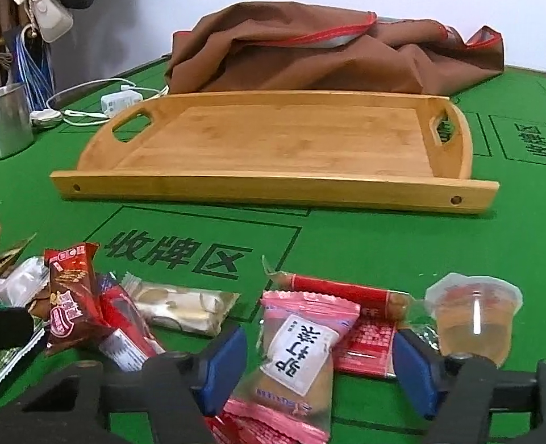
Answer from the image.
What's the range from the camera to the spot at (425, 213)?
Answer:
about 30.0 cm
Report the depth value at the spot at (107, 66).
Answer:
about 117.1 cm
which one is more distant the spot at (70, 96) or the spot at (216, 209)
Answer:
the spot at (70, 96)
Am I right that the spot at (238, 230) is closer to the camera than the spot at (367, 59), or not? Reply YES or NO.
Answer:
YES
